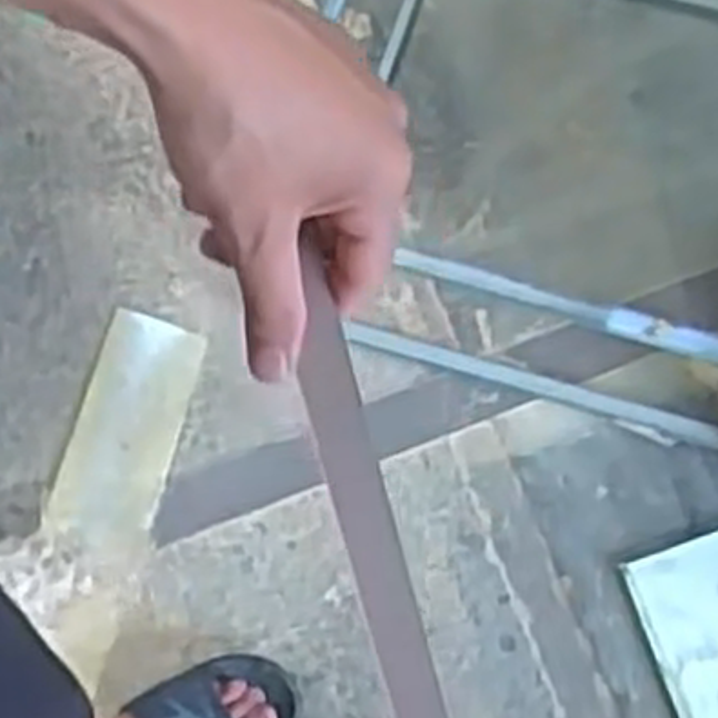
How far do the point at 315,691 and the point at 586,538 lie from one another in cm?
31.2

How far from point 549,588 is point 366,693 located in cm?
21.1

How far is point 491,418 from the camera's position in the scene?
1415mm

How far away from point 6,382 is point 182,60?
1.100 metres

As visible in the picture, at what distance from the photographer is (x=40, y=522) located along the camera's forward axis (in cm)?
141.9

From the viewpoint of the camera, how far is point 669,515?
4.489 feet

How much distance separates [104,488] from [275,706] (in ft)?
0.950

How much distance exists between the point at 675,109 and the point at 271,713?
0.785 metres

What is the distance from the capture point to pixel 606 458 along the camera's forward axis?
1.391 metres

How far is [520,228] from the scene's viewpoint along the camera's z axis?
148.3cm

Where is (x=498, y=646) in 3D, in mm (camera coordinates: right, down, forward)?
(141, 287, 1357)

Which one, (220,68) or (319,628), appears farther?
(319,628)

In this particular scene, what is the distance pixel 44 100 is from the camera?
62.52 inches

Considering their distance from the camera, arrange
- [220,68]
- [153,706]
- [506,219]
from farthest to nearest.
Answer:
1. [506,219]
2. [153,706]
3. [220,68]

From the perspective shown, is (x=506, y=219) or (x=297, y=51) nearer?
(x=297, y=51)

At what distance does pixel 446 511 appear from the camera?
1.398 m

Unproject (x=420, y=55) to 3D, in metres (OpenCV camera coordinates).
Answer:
(0.071, -0.351, 1.549)

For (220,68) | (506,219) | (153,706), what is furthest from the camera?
(506,219)

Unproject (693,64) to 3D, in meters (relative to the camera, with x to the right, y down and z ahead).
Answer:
(0.380, -0.334, 1.509)

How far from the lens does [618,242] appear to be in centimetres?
146.1

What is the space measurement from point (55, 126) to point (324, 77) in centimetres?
119.6

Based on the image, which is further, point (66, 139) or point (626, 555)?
point (66, 139)

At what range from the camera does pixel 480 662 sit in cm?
135.5
